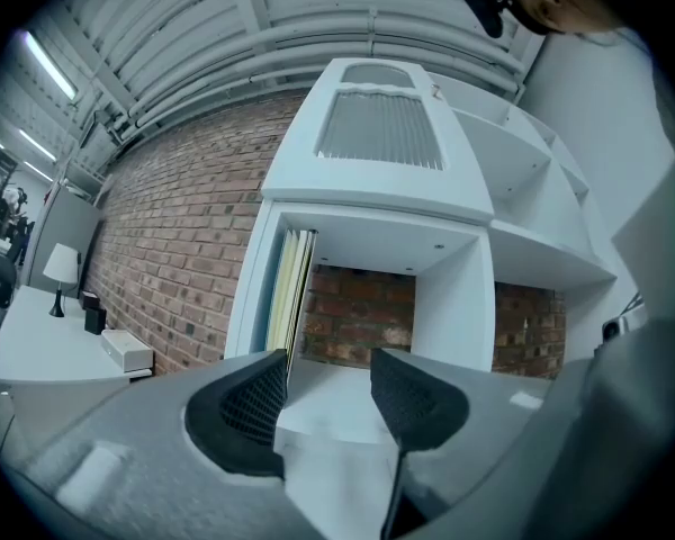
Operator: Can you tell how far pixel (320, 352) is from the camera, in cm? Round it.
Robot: Around 44 centimeters
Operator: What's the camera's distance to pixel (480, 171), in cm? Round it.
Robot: Around 18 centimeters
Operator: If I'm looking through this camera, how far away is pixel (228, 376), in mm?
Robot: Around 69 millimeters
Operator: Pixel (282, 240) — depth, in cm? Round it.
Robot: Around 21 centimeters
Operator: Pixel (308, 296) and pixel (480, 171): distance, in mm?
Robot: Around 465 millimeters
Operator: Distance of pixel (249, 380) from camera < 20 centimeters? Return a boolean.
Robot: True
